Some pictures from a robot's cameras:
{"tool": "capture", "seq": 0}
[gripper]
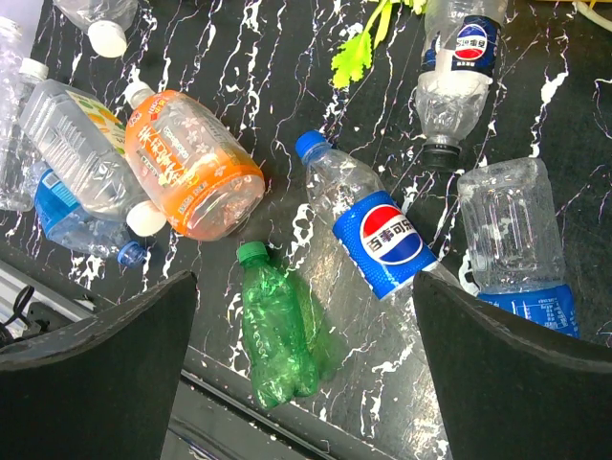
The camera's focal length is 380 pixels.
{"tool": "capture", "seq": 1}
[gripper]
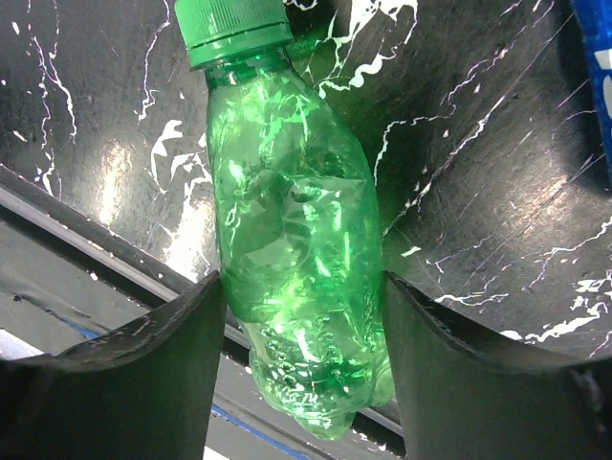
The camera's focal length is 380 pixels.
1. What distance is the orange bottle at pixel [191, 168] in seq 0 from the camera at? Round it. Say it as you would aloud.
Thirty-six centimetres.
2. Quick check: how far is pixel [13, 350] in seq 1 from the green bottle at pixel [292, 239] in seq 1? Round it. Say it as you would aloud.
Thirty-two centimetres.
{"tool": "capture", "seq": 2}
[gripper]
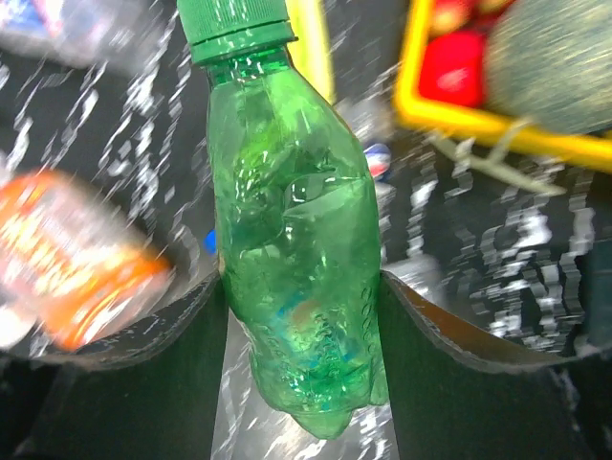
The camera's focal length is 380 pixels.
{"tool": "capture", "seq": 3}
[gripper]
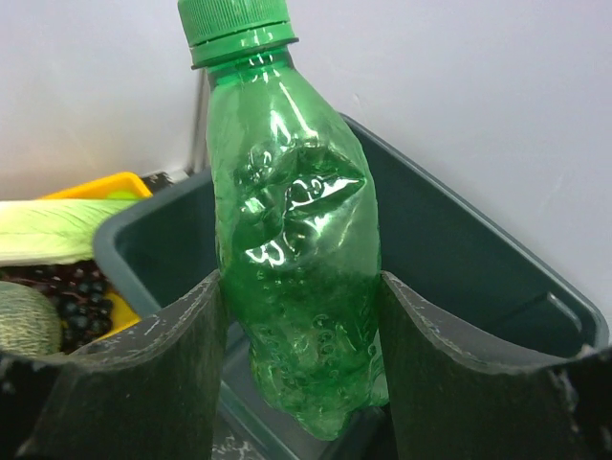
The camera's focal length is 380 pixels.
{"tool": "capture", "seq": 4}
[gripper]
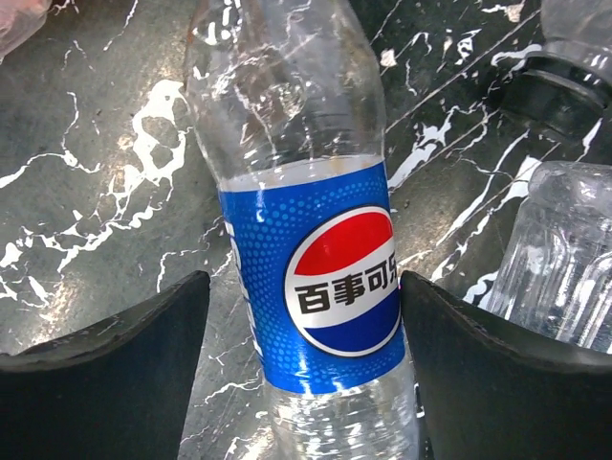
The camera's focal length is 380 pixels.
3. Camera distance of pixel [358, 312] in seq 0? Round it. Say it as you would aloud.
Thirty-seven centimetres.
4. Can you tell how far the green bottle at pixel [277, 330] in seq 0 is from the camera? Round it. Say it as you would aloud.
Thirty-four centimetres.
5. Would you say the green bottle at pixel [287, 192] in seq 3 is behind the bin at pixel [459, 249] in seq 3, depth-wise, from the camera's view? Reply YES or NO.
NO.
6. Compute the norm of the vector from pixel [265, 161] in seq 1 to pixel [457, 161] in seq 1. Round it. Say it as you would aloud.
Seven centimetres.
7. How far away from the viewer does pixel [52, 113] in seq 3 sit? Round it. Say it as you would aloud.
Forty-eight centimetres.
